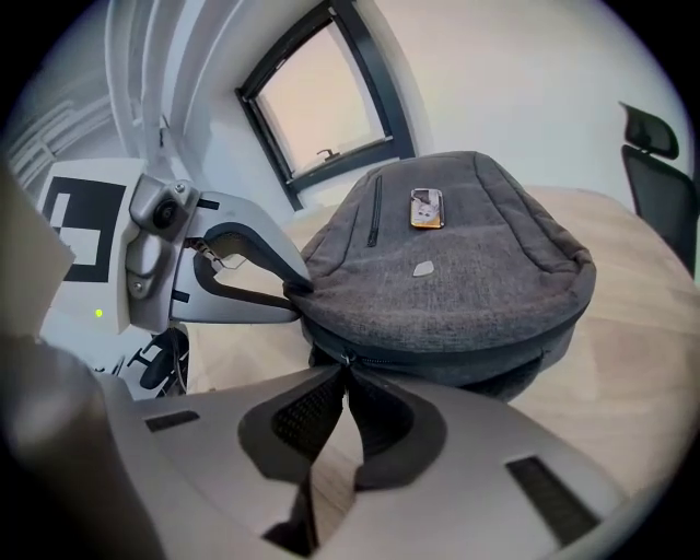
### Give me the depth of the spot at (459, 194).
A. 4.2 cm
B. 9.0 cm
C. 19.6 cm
C

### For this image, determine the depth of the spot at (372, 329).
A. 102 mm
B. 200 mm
A

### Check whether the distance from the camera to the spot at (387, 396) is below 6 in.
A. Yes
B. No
A

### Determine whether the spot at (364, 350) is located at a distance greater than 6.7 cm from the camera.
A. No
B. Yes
B

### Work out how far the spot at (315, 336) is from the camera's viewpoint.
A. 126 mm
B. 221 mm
A

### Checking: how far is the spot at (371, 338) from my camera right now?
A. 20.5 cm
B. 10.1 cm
B

